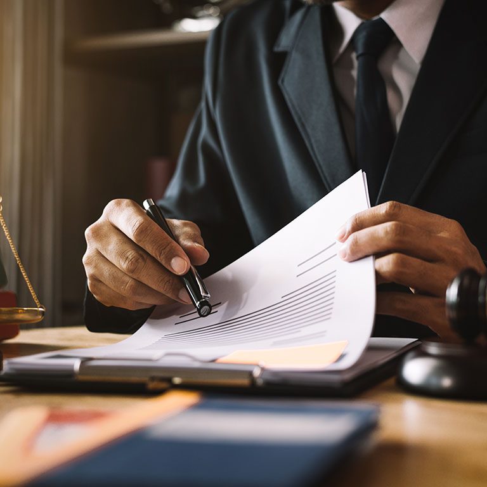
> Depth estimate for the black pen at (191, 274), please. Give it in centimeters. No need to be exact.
90 cm
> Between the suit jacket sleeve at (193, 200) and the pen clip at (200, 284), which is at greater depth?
the suit jacket sleeve
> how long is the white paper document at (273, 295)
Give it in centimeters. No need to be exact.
26 cm
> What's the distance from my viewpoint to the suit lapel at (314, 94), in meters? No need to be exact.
1.25 m
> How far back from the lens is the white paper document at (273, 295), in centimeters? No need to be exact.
84 cm
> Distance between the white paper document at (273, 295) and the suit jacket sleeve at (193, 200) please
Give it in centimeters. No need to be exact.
46 cm
